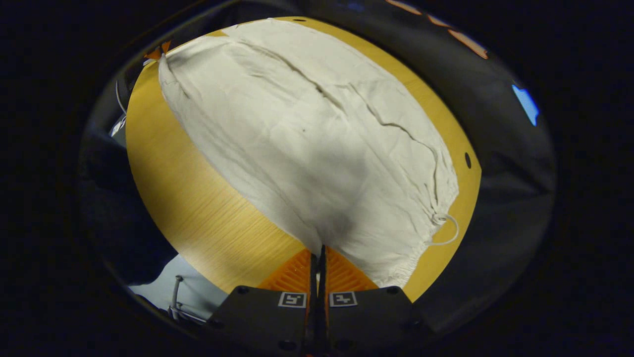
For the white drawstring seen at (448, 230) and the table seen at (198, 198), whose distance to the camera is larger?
white drawstring
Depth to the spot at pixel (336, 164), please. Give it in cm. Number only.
17.9
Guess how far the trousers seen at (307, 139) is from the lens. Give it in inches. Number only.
6.9
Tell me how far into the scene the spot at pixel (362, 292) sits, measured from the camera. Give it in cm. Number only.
6.1
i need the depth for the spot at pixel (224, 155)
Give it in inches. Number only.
6.0
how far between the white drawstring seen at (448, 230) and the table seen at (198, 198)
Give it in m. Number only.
0.435
